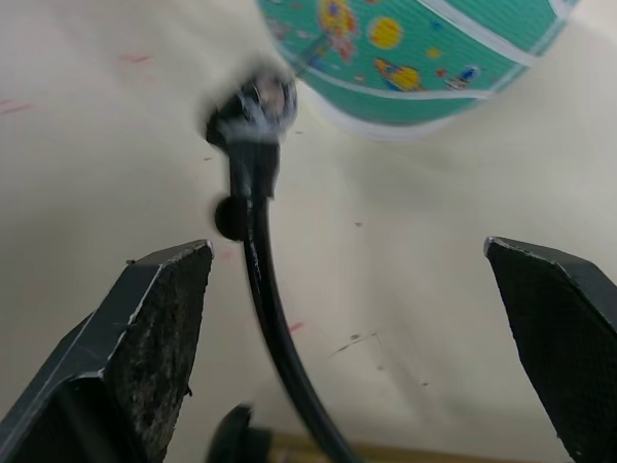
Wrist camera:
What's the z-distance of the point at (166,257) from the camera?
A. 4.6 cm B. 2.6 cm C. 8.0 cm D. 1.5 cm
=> C
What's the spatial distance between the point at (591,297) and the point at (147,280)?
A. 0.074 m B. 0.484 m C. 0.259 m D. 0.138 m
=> A
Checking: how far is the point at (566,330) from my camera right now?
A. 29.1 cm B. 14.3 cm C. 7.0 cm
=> C
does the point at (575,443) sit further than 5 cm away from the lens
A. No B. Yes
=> B
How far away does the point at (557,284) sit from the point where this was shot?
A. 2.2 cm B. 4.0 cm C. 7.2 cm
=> C
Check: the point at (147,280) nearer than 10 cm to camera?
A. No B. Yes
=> B
